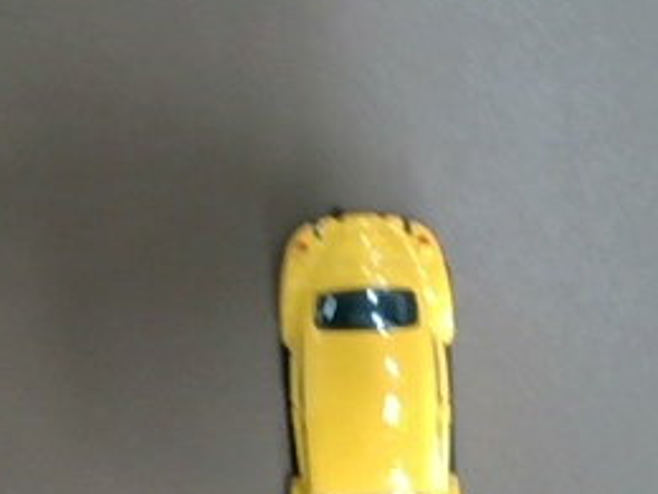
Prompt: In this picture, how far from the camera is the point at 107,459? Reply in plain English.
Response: 291 millimeters from the camera.

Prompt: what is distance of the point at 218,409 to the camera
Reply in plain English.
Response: About 288 millimeters from the camera.

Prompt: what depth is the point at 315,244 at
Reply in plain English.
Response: 268 millimeters, roughly.

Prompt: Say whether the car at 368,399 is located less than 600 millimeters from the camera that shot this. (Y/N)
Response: Y

